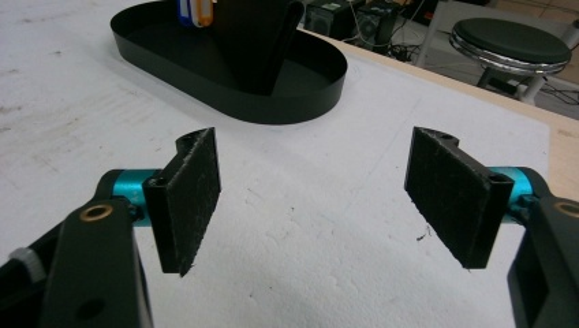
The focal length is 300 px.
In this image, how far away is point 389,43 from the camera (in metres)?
1.80

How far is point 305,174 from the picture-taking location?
0.23 metres

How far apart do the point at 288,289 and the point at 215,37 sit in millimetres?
339

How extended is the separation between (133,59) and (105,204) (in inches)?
12.12

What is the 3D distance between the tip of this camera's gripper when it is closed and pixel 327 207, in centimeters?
10.0

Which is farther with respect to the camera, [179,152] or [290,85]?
[290,85]

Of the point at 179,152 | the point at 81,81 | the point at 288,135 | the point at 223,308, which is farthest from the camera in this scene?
the point at 81,81

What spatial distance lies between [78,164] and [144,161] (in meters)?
0.05

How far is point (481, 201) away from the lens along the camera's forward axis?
0.07 m

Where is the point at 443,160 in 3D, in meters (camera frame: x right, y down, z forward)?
(0.047, -0.001, 0.090)

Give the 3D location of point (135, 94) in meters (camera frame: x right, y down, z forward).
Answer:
(-0.150, -0.067, 0.289)

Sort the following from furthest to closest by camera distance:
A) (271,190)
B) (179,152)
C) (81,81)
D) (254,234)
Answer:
(81,81) → (271,190) → (254,234) → (179,152)

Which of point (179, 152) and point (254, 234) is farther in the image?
point (254, 234)

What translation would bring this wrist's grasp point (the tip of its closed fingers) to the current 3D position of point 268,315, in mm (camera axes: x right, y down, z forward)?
(-20, 72, 41)

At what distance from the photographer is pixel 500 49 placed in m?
0.81

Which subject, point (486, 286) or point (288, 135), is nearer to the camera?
point (486, 286)

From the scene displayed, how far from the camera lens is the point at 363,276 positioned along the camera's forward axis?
0.566ft

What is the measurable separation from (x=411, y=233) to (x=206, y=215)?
0.15m

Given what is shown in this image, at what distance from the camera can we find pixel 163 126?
0.26m

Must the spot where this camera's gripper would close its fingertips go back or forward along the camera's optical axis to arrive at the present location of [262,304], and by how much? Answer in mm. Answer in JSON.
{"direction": "forward", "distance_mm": 45}

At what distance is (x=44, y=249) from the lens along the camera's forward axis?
0.07 m

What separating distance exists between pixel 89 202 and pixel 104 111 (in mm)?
234

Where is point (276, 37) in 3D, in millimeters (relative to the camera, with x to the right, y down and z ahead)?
(-11, -109, 257)

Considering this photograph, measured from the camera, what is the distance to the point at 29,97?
0.893 ft

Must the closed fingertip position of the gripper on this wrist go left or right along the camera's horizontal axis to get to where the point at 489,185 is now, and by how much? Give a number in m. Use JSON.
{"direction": "right", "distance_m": 0.039}

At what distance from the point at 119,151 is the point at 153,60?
116 mm

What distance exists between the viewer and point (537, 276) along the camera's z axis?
0.06 metres
